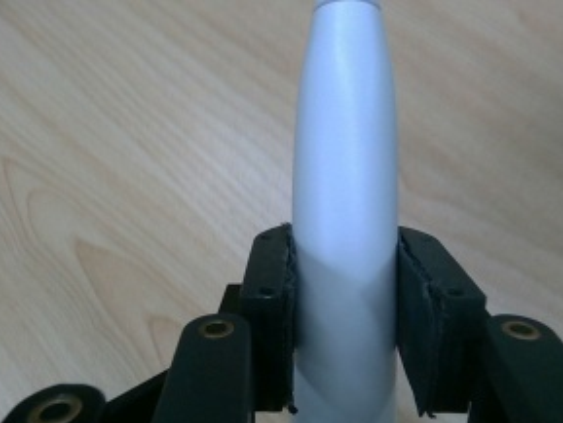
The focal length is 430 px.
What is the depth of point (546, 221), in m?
0.18
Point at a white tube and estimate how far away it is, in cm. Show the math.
Position in the image: (343, 221)
Endpoints: (295, 233), (396, 233)
Apparent span = 396 − 295 = 101 px
Real span ≈ 2.2 cm
Distance from the camera = focal length × real span / apparent span = 430 × 2.2 / 101 = 9.4 cm
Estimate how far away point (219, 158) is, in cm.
20.7
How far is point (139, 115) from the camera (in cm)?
22.3
